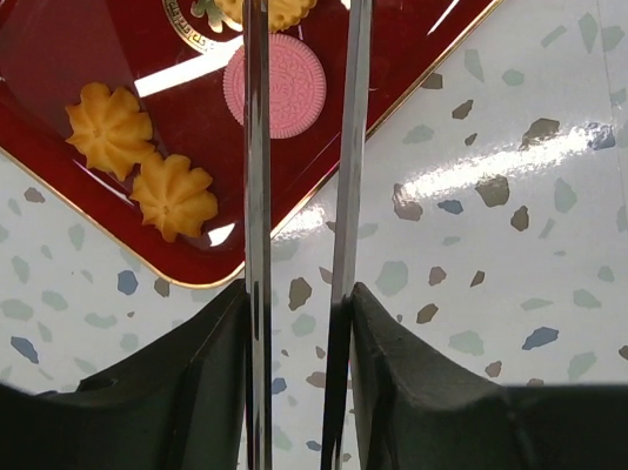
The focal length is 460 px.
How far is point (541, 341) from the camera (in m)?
0.240
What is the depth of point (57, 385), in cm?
28.4
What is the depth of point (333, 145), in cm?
20.6
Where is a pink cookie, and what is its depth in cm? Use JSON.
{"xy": [298, 76], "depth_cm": 19.3}
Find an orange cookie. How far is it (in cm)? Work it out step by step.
Pixel: (112, 133)
Edge pixels: (84, 153), (137, 100)
Size in the image = √((137 - 84)² + (153 - 100)²) = 75 px
Actual size ≈ 3.5 cm
Depth = focal length · actual size / size in the image = 460 · 3.5 / 75 = 21.5 cm
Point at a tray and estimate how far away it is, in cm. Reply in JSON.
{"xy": [54, 9], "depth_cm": 20.2}
